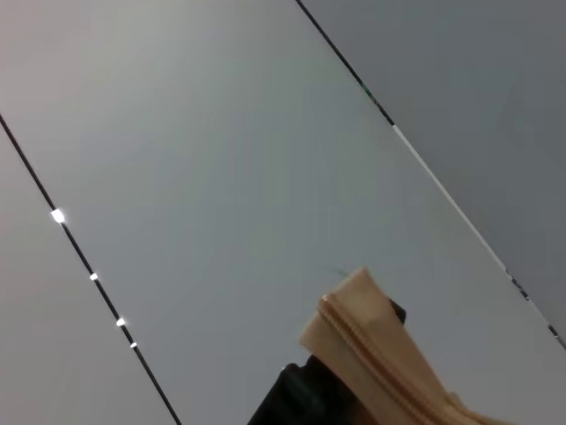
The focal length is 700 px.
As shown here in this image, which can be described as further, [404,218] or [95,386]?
[404,218]

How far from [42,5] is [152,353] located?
47.9 centimetres

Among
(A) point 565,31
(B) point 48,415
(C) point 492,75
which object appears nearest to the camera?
(A) point 565,31

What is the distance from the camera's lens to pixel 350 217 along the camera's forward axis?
2.870 feet

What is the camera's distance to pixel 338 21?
2.951ft

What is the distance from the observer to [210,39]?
0.940 m

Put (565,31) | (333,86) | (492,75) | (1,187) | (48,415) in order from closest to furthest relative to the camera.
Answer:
(565,31) → (492,75) → (48,415) → (1,187) → (333,86)

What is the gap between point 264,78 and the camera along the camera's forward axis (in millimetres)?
929

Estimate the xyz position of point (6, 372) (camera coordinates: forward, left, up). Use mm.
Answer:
(767, 292, -169)

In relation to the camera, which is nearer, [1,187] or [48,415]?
[48,415]

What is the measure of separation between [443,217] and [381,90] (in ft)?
0.595

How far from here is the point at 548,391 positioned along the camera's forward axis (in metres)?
0.824

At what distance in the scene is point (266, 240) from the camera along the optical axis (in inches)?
33.61

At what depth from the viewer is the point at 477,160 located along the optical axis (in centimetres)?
79.1

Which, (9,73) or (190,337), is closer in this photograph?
(190,337)

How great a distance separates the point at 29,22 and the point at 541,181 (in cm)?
66.0

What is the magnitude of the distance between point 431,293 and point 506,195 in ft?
0.507

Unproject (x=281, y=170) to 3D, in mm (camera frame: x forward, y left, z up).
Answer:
(887, 2, 53)

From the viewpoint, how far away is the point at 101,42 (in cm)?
92.1

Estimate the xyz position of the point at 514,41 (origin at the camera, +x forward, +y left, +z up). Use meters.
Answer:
(0.630, -0.211, 0.156)

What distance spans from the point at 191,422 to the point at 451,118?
0.442 metres

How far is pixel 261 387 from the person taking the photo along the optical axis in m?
0.793

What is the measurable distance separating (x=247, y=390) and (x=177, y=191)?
25.2 centimetres
